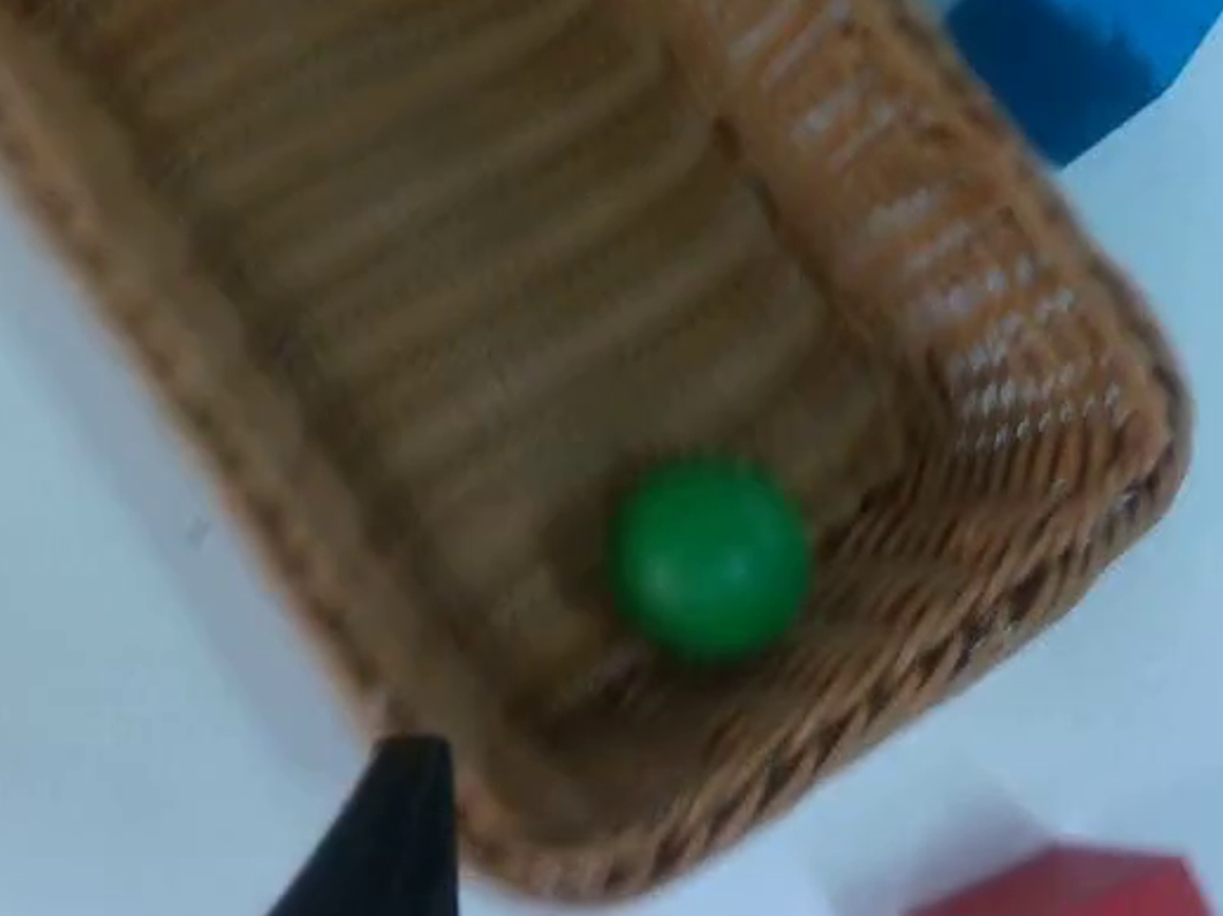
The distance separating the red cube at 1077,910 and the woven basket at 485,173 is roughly 0.206 m.
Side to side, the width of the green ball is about 0.043 m.
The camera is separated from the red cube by 0.301 m.
